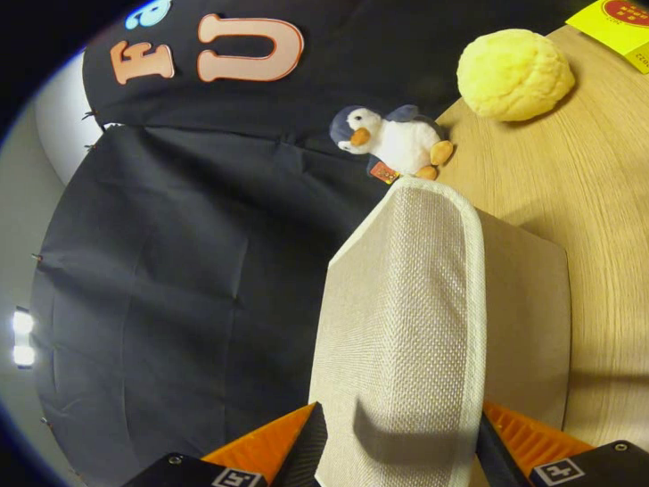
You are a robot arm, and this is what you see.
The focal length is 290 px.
From where the picture was taken, the small penguin plush @ 395,141 is about 47.5 cm away.
From where the picture was taken, the surface at 250,113 is about 85.4 cm away.
From where the picture was taken, the storage box lid @ 399,328 is about 12.3 cm away.
From where the picture was taken, the surface at 575,398 is about 13.8 cm away.
From where the picture was taken, the surface at 261,213 is about 95.1 cm away.
